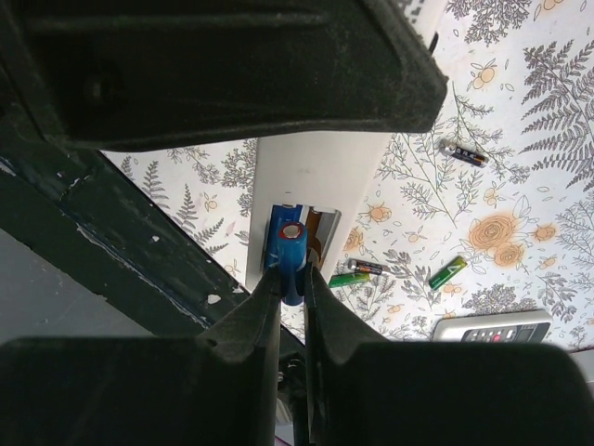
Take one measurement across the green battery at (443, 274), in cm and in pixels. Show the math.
Real size ~ 4.3 cm
Endpoints: (430, 286), (463, 259)
Size in the image = sqrt((463 - 430)**2 + (286 - 259)**2) = 43 px
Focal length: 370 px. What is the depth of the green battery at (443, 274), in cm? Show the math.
Depth = focal length * real size / size in the image = 370 * 4.3 / 43 = 37.0 cm
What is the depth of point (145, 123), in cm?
7.5
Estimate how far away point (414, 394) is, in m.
0.031
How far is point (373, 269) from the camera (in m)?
0.356
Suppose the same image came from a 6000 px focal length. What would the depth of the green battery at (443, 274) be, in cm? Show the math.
Depth = focal length * real size / size in the image = 6000 * 4.3 / 43 = 600.0 cm
